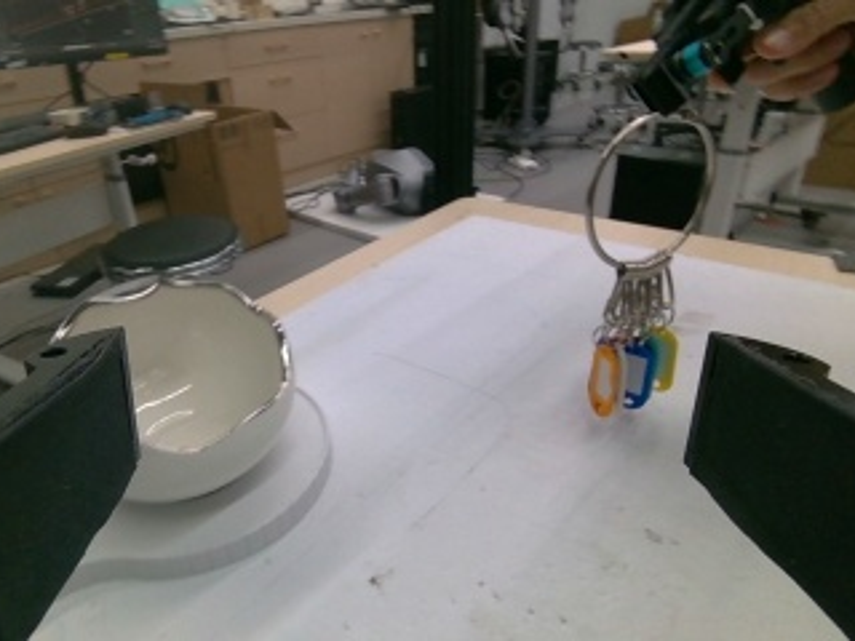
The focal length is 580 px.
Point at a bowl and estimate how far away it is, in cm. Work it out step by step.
Position in the image: (204, 340)
Edges: (143, 277), (234, 479)
Size in pixels = √((234 − 143)² + (479 − 277)²) = 222 px
Actual size ≈ 12.8 cm
Depth = focal length × actual size / size in pixels = 580 × 12.8 / 222 = 33.4 cm
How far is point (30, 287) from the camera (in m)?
2.199
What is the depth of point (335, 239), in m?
2.518
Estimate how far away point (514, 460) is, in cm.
35.5
